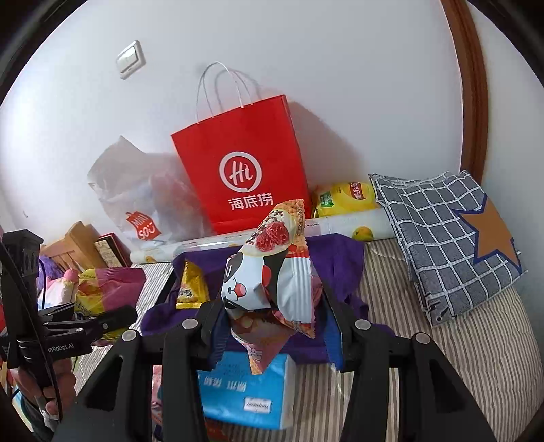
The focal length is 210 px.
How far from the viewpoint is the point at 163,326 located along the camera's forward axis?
0.30 meters

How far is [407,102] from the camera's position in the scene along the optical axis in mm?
330

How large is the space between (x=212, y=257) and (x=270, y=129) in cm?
26.8

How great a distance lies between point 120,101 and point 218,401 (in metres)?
0.67

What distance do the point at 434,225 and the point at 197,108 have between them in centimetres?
54.1

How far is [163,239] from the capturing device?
0.46 metres

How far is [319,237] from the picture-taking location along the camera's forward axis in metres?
0.36

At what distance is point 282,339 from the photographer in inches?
4.36

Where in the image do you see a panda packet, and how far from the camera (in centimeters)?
[269,272], 8.8 centimeters

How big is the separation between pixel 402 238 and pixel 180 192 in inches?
18.40

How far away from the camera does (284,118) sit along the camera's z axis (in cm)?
30.0

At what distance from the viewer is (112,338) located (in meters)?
0.13

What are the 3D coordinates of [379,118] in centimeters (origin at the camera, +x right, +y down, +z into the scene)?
(22.6, -24.8, 37.0)

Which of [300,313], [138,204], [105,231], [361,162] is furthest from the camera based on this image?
[105,231]

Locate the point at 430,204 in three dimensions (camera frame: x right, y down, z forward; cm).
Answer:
(29.9, -5.3, 32.3)

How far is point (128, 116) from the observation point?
39.2 centimetres

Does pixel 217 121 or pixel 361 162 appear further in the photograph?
pixel 361 162

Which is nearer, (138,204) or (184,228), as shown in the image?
(138,204)
